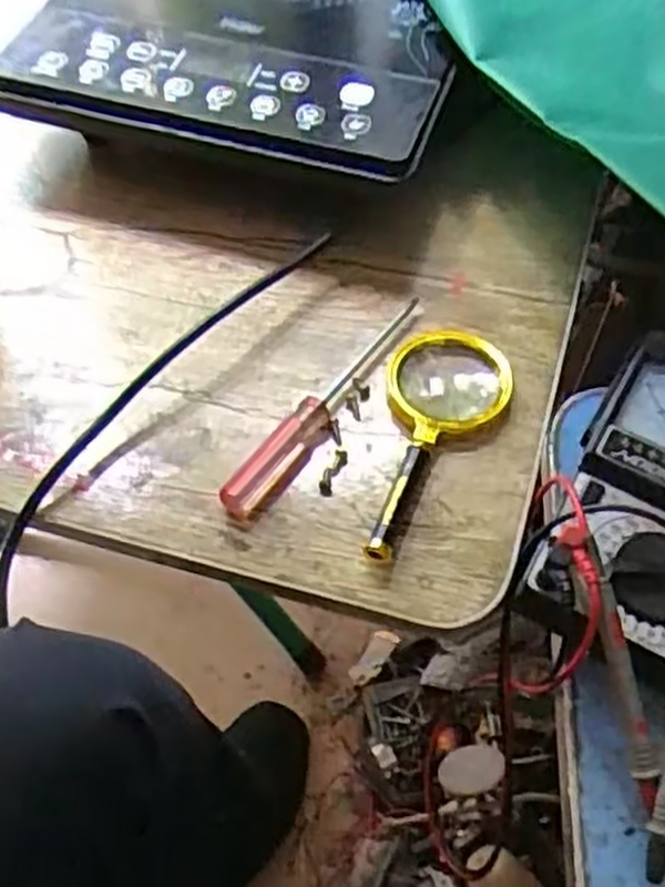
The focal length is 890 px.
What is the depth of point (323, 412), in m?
0.472
